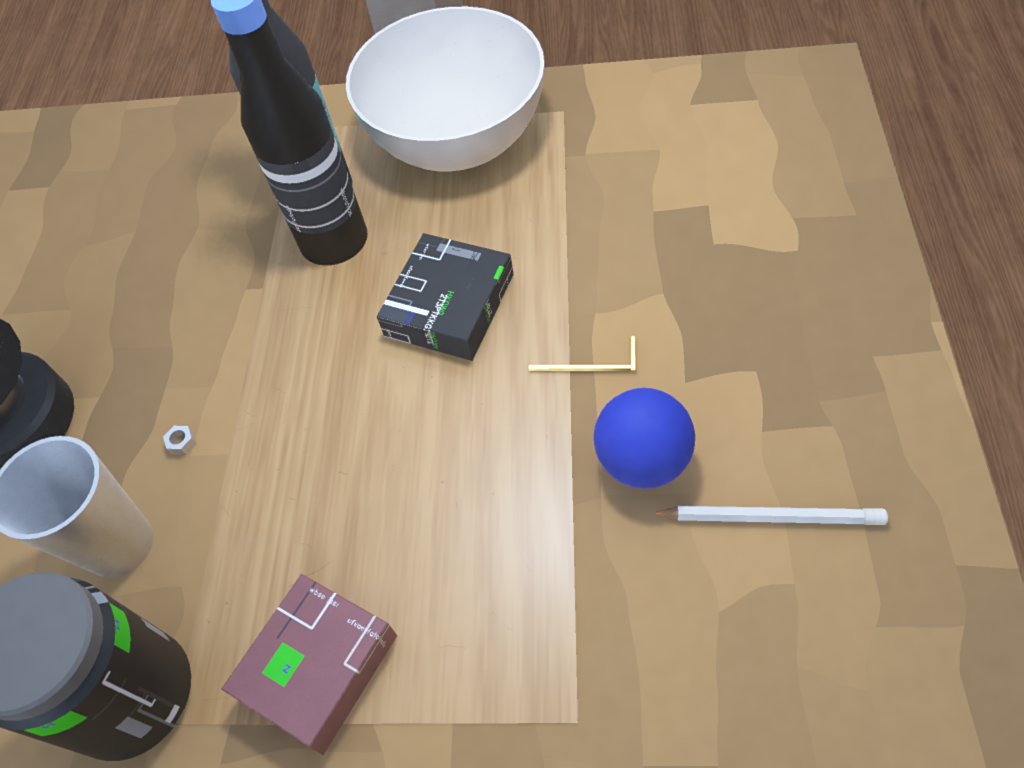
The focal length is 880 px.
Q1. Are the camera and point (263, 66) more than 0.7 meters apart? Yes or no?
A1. No

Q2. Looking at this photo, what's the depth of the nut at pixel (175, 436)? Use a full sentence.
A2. The nut at pixel (175, 436) is at a depth of 0.660 meters.

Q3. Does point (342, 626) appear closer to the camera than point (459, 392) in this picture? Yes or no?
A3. Yes

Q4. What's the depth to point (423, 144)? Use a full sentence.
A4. The picture puts point (423, 144) at a depth of 0.703 meters.

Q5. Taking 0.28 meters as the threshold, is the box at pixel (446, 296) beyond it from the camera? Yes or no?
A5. Yes

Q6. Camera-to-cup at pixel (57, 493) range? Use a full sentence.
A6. The camera depth at the cup at pixel (57, 493) is 0.588 meters.

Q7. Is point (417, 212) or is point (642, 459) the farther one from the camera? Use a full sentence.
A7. Looking at point (417, 212) and point (642, 459), the one further back is point (417, 212).

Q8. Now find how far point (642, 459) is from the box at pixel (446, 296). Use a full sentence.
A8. The straight-line distance between the box at pixel (446, 296) and point (642, 459) is 0.210 meters.

